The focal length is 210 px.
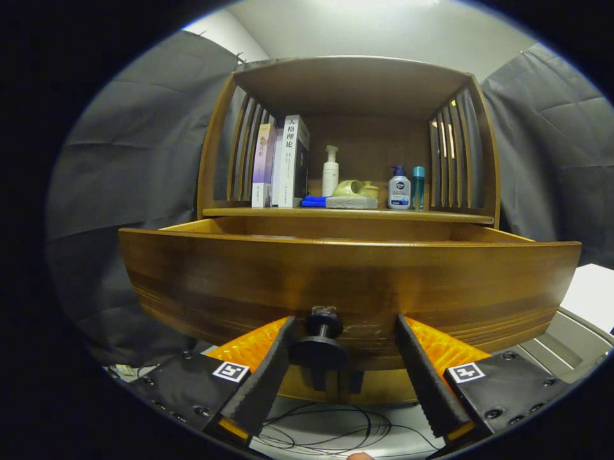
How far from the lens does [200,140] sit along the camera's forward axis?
2.900 ft

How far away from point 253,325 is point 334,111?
706mm

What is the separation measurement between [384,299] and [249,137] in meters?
0.554

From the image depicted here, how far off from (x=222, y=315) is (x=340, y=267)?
11.8 cm

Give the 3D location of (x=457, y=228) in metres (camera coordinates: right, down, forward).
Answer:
(0.275, -0.006, 0.315)

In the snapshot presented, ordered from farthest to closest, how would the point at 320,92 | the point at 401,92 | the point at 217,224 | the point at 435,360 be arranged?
the point at 320,92 > the point at 401,92 > the point at 217,224 > the point at 435,360

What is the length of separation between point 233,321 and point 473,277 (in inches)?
7.73

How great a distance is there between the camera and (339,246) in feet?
0.419

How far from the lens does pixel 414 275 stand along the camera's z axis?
4.73 inches

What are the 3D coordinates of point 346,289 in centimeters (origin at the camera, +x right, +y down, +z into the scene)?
(2.5, 4.5, 13.1)

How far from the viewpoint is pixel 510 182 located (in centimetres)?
66.9

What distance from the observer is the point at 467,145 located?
1.062 ft

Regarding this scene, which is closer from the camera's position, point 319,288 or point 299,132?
point 319,288

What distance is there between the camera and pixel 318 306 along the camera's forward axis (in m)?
0.138

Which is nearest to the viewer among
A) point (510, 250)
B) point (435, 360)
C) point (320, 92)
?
point (435, 360)

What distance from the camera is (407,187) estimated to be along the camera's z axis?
0.516m

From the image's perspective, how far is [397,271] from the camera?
122 mm

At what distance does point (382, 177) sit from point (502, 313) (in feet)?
1.928

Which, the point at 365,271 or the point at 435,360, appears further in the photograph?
the point at 365,271

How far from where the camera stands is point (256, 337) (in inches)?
4.46

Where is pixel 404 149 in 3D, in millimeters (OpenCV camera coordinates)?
(303, -312, 586)

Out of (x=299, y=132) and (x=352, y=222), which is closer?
(x=352, y=222)

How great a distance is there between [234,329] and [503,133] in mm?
1541
